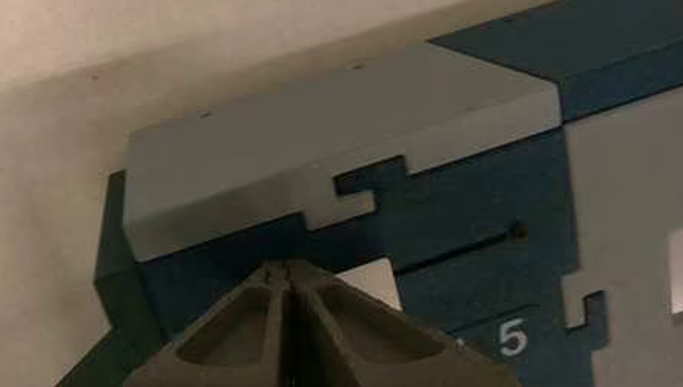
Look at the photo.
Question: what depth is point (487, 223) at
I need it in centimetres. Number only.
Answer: 15.8

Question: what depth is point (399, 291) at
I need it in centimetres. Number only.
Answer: 15.7

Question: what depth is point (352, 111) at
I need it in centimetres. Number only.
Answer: 16.7

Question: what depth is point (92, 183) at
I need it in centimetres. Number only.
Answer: 21.3

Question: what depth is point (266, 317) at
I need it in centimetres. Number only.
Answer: 10.9

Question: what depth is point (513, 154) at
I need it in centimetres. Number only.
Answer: 15.4

